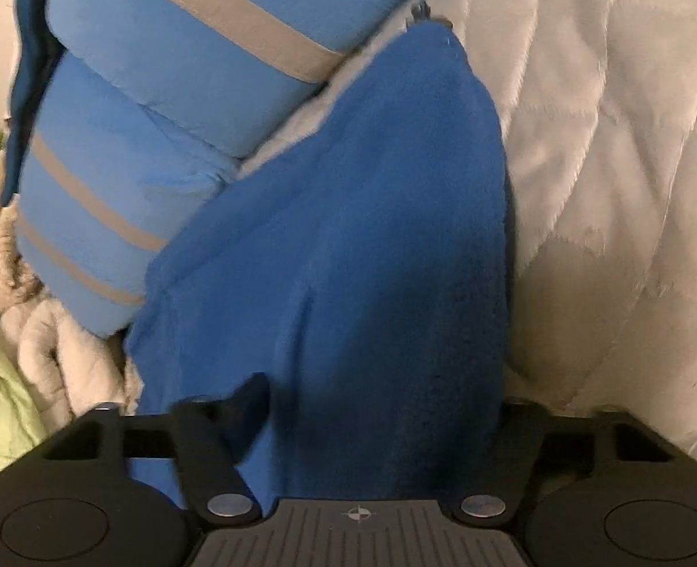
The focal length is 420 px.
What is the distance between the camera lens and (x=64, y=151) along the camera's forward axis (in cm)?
46.3

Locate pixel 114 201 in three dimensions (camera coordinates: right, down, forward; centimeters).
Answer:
(-30.9, -10.8, 50.1)

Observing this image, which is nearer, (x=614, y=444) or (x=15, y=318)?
(x=614, y=444)

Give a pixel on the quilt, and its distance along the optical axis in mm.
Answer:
(652, 164), 100 mm

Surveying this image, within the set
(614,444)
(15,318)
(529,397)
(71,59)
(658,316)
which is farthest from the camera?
(15,318)

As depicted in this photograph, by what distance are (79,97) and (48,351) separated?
0.547 metres

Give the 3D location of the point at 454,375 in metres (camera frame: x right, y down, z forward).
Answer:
(0.027, 0.023, 0.104)

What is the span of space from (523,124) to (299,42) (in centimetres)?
21.5

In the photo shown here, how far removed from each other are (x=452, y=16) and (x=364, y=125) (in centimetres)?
9.7

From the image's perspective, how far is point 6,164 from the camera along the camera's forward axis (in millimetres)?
537

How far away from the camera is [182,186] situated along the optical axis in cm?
46.0

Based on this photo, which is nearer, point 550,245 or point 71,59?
point 550,245

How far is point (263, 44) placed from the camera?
29.6cm

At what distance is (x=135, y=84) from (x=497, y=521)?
1.482 feet

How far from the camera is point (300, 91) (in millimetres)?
343

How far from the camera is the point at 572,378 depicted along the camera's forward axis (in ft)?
0.368

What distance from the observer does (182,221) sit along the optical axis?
51.7 centimetres

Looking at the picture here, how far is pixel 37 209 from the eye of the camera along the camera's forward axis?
563mm
